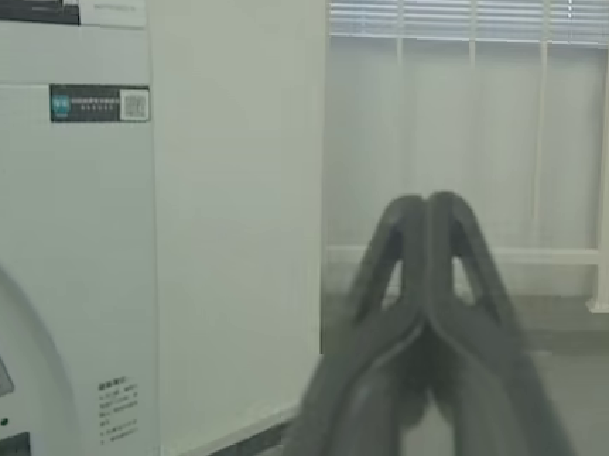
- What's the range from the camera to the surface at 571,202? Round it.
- 1.9 meters.
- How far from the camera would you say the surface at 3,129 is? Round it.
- 0.5 meters.
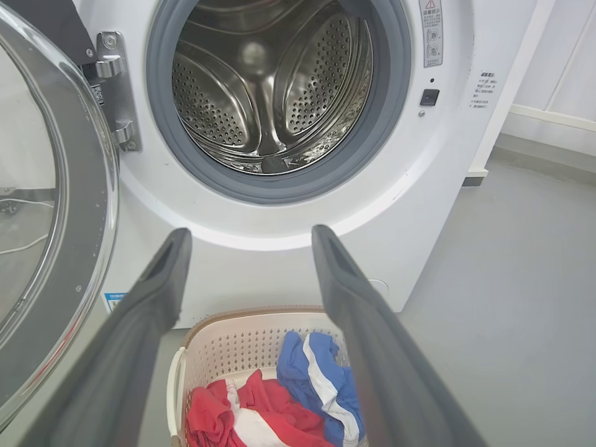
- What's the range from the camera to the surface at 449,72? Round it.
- 0.4 meters.
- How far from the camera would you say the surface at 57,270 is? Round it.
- 0.3 meters.
